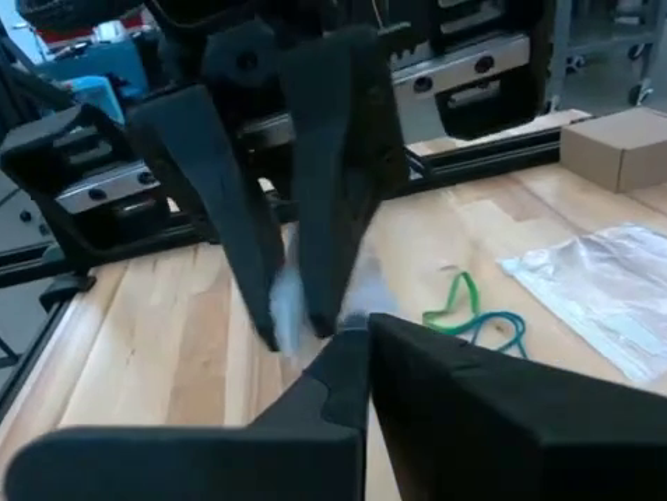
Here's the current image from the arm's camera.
- camera-to-point at (273, 445) distance: 3.5 centimetres.
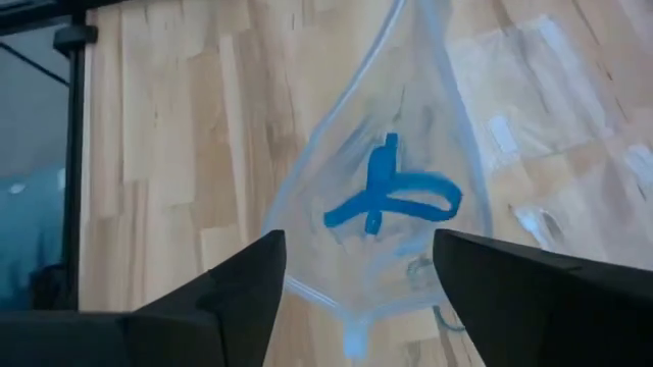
- camera-to-point at (7, 149) distance: 42.3 centimetres.
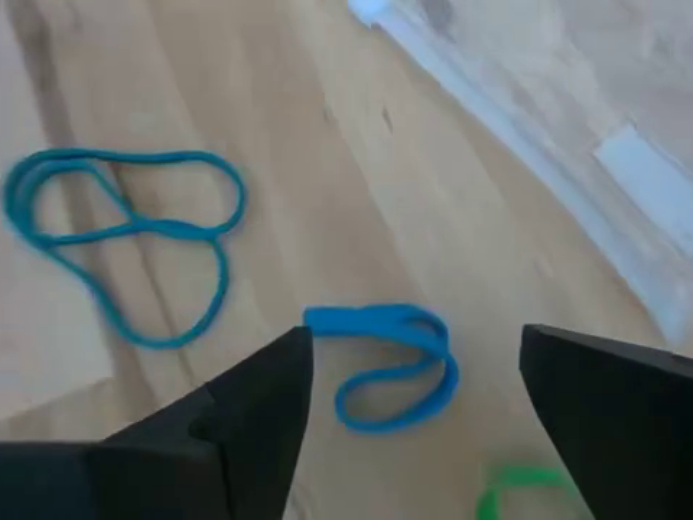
- camera-to-point at (227, 179) distance: 14.8 centimetres.
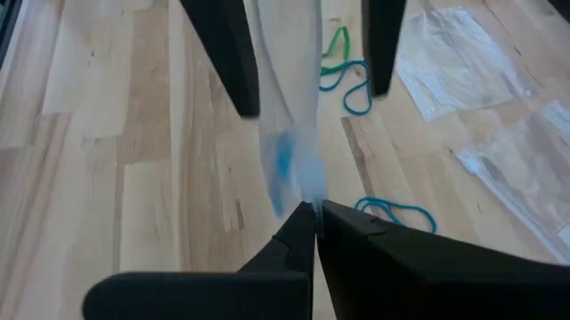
- camera-to-point at (248, 74) distance: 8.4 centimetres.
